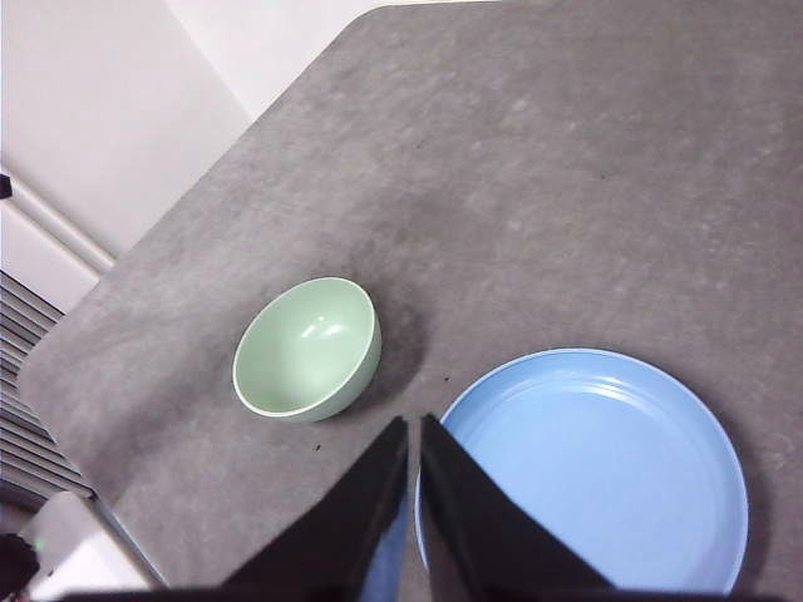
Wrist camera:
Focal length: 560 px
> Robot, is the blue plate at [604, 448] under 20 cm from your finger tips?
no
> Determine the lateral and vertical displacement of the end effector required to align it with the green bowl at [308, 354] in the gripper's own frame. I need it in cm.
Shift 10.0 cm to the left and 17.6 cm down.
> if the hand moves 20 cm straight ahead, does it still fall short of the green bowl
yes
